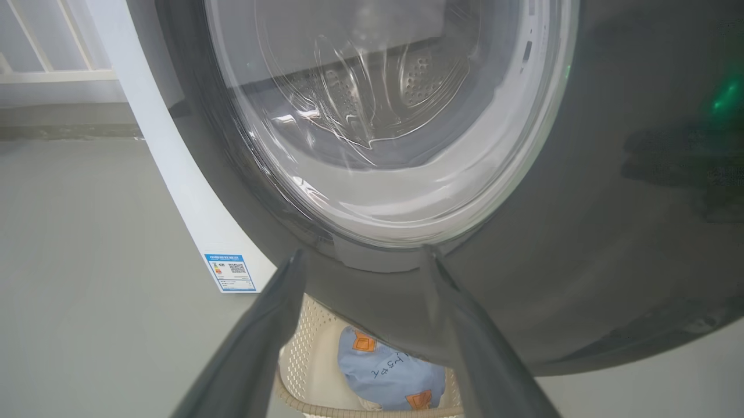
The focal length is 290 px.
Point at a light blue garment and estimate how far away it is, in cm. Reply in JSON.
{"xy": [388, 376], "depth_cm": 39.1}
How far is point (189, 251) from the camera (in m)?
0.68
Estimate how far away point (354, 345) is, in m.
0.44
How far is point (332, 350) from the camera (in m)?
0.52
